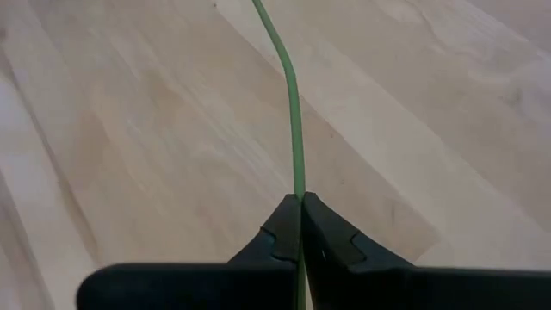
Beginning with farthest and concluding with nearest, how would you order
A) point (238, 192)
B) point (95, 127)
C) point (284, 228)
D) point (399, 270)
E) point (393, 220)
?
point (95, 127)
point (238, 192)
point (393, 220)
point (284, 228)
point (399, 270)

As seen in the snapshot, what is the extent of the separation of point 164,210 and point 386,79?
18.6 centimetres

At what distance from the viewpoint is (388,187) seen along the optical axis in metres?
0.180

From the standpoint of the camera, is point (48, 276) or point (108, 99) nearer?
point (48, 276)

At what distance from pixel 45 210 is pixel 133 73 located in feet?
0.429

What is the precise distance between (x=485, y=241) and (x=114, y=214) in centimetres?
24.8

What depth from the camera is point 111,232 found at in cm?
20.3

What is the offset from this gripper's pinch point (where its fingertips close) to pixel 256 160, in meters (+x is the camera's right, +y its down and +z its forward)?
(-0.025, -0.016, 0.090)

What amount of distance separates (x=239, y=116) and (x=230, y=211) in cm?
7.1

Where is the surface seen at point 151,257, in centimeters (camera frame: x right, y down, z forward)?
(-8.8, 7.0, 19.3)

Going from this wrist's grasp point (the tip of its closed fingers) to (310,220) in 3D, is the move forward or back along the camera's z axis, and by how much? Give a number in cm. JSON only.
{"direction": "back", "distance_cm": 2.6}

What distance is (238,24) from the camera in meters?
0.235

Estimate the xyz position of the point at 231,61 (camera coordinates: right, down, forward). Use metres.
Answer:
(-0.037, -0.077, 0.226)

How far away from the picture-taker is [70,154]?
0.749ft

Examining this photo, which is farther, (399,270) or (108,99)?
(108,99)

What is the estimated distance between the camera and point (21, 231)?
216 mm

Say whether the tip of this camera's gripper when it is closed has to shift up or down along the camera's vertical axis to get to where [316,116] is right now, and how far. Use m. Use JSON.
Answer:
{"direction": "up", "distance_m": 0.047}

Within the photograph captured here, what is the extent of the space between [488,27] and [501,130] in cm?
7.8

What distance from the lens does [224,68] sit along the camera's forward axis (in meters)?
0.225

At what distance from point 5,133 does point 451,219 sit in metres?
0.361

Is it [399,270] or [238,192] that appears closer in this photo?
[399,270]

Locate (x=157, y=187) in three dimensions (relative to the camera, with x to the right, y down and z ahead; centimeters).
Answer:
(-8.9, 2.3, 20.7)

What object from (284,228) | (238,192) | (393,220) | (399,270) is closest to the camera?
(399,270)

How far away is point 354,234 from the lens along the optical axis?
0.236 feet

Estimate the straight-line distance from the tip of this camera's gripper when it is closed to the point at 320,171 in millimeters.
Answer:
83

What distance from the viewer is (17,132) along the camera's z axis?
24.4 cm

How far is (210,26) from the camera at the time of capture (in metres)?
0.240
